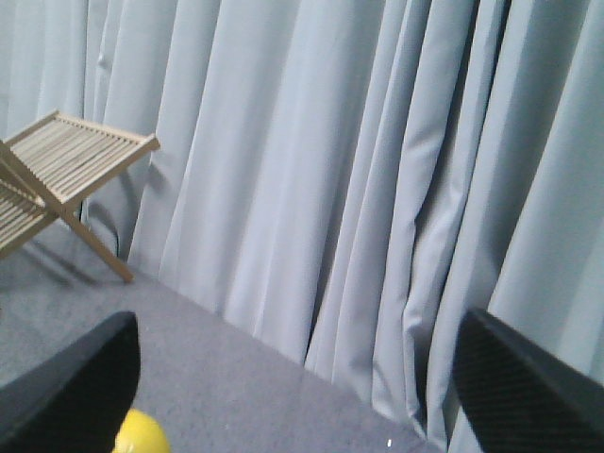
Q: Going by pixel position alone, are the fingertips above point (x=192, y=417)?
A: Yes
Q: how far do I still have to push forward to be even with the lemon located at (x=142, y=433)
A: 6.7 inches
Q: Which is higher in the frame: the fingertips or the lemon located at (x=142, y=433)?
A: The fingertips
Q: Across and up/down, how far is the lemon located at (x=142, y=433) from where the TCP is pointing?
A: Left by 4.6 inches, down by 7.9 inches
